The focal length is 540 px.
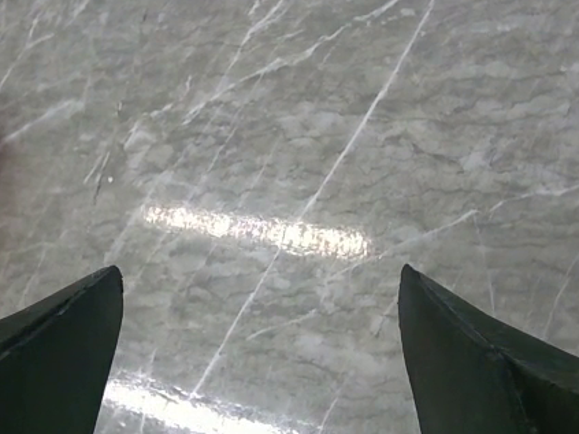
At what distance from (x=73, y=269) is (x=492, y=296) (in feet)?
0.901

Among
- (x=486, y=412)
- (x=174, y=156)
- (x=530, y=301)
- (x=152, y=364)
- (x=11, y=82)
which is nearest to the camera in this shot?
(x=486, y=412)

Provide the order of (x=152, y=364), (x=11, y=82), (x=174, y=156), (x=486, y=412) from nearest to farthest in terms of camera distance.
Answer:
1. (x=486, y=412)
2. (x=152, y=364)
3. (x=174, y=156)
4. (x=11, y=82)

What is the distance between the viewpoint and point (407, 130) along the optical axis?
32.2 cm

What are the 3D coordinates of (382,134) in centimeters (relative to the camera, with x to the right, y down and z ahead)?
(5.6, -4.9, 32.6)

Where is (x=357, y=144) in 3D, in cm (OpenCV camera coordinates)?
(4.1, -4.4, 32.9)

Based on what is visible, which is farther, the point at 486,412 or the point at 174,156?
the point at 174,156

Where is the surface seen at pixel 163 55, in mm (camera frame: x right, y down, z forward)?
(-92, -118, 391)

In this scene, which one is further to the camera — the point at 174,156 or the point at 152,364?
the point at 174,156

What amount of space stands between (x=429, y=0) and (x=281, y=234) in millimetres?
172

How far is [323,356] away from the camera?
0.308 metres

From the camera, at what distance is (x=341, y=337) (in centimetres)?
30.8

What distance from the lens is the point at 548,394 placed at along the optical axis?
69 mm

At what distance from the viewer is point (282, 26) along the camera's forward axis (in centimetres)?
36.4

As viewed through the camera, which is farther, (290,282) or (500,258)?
(290,282)

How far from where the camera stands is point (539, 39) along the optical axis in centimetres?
30.9

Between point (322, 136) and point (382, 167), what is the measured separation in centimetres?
4.4

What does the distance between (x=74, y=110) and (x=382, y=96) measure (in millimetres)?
234

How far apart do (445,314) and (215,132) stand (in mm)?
278

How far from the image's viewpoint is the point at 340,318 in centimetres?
31.0

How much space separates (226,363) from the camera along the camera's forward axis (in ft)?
1.069

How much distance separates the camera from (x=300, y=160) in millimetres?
339

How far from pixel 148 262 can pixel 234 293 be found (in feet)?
0.220
